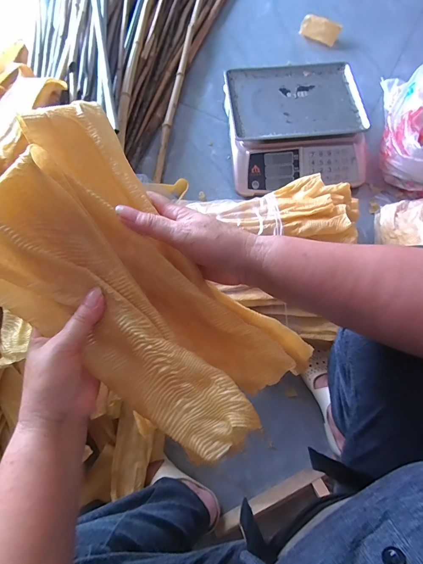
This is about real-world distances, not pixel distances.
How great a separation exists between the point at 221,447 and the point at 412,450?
0.207 m

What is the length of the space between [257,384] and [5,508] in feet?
0.767

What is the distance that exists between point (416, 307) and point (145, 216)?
0.238m

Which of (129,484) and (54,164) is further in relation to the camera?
(129,484)

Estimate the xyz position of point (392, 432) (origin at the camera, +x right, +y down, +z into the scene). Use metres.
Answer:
(0.197, 0.163, 0.350)

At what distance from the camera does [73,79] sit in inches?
29.68

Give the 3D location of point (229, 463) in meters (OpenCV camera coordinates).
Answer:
(0.037, 0.374, 0.664)

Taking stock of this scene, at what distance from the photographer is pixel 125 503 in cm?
48.9

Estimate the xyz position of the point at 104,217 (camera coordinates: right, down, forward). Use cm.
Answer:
(-9.6, -5.8, 28.9)

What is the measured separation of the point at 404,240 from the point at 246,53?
78.7 cm

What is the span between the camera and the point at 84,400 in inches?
11.65

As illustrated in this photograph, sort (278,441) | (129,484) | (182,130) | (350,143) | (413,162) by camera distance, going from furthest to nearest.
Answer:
(182,130) > (350,143) > (413,162) > (278,441) > (129,484)

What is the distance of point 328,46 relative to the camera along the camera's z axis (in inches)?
40.24

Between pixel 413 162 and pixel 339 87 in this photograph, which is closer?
pixel 413 162

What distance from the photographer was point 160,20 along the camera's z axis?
969 millimetres

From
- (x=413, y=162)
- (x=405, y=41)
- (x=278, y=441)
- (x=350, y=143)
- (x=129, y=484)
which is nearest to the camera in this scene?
(x=129, y=484)

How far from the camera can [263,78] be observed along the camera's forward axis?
2.833 ft

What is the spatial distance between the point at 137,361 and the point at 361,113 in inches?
32.69

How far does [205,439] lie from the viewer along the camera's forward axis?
289mm

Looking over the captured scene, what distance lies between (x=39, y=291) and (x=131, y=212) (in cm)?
11.4

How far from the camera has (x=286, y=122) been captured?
80.7 cm

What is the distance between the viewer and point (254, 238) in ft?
0.972

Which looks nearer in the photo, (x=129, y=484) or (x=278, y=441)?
(x=129, y=484)
